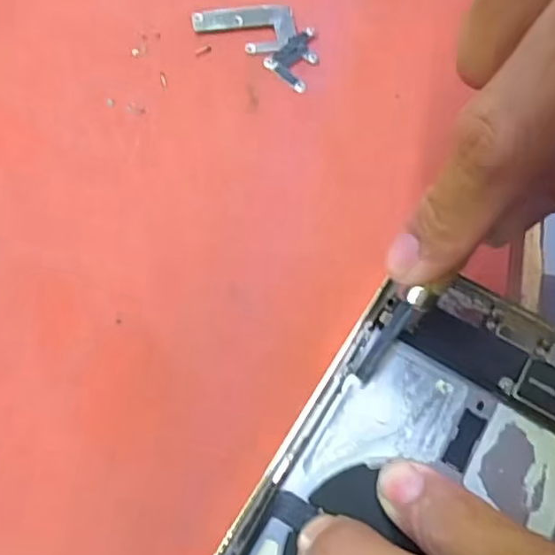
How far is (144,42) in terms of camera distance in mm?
226

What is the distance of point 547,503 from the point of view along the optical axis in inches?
6.35

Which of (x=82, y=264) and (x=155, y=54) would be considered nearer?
(x=82, y=264)

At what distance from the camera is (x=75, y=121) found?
20.8 centimetres

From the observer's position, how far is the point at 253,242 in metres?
0.192

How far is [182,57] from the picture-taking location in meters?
0.225

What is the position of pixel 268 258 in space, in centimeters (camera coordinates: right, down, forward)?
(-0.3, -0.6, 18.9)

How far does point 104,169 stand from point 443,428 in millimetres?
128

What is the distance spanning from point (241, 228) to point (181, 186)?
0.079ft

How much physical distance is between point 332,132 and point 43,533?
0.148m

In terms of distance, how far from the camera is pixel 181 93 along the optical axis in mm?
216

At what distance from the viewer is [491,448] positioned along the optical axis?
6.56 inches

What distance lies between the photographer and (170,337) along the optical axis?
0.176m

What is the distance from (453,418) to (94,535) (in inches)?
3.81

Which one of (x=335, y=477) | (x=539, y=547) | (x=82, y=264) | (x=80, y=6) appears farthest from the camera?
(x=80, y=6)

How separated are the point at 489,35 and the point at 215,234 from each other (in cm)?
9.1

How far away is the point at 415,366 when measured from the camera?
0.578 ft

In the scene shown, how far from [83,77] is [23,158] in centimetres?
3.8

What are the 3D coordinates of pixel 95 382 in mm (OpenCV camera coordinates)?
(-49, 28, 168)

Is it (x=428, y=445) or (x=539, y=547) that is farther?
(x=428, y=445)

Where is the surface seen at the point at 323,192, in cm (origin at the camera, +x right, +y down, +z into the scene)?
(1.5, -2.7, 20.2)

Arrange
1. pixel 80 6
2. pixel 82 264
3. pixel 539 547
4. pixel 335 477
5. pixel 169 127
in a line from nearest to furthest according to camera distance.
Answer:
pixel 539 547 → pixel 335 477 → pixel 82 264 → pixel 169 127 → pixel 80 6

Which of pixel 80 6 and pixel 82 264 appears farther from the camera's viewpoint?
pixel 80 6
